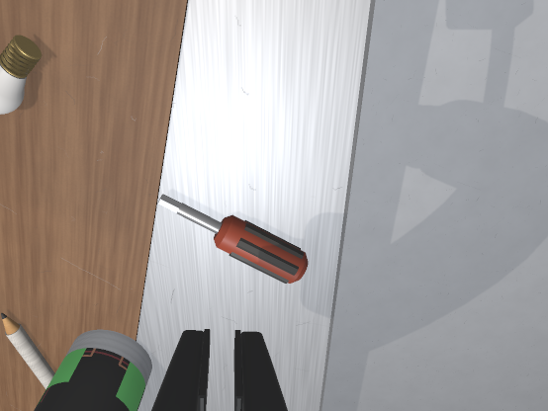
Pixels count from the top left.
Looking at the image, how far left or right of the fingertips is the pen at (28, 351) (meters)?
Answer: 0.126 m left, roughly.
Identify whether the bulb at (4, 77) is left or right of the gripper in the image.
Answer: That's left.
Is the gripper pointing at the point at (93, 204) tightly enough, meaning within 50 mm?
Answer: no
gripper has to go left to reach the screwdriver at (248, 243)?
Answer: no
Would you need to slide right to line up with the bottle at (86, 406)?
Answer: no
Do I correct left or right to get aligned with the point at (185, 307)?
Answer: Pretty sure it's left.
